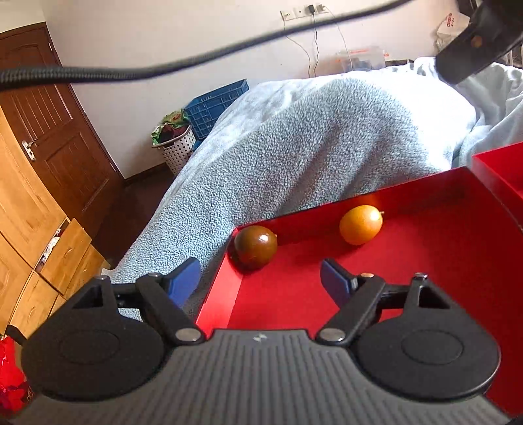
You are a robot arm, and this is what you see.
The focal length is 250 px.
How far is the dark brown-green round fruit at pixel [256, 245] located from the orange fruit at pixel [360, 224]?
[A] 89 cm
[B] 20 cm
[C] 42 cm
[D] 9 cm
Answer: [D] 9 cm
need width of the dark brown-green round fruit at pixel [256, 245]
[A] 1 cm
[B] 4 cm
[C] 3 cm
Answer: [B] 4 cm
Need the closer of the dark brown-green round fruit at pixel [256, 245] and the orange fruit at pixel [360, 224] to the camera.
[A] the dark brown-green round fruit
[B] the orange fruit
Answer: [B] the orange fruit
